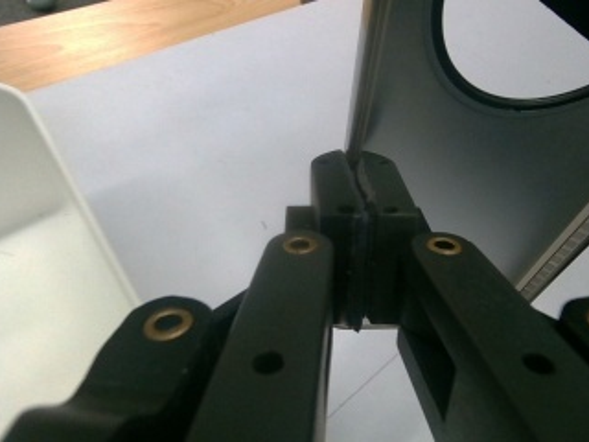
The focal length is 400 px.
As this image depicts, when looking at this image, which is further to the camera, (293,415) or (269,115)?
(269,115)

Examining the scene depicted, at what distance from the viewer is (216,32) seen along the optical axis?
0.357m

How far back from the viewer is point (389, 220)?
86 mm

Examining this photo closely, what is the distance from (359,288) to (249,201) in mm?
200

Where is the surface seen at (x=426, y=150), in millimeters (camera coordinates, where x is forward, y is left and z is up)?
(125, -42, 23)

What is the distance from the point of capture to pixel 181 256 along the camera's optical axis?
0.257 metres

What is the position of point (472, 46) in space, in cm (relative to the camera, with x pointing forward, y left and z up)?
(40.7, -18.7, 18.3)

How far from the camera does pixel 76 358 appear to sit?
22.1 cm

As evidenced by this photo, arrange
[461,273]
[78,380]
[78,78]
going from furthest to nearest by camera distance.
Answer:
[78,78]
[78,380]
[461,273]

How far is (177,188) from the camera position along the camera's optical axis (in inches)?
10.98

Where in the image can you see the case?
(485, 174)

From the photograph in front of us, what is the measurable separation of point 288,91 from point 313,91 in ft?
0.074

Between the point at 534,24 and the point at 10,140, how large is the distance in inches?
20.53

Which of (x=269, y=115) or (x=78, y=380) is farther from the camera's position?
(x=269, y=115)

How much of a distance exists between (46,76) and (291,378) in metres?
0.371

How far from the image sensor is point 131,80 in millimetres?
318

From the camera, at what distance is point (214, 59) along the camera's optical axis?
13.41 inches

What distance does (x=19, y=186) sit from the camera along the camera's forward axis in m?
0.231
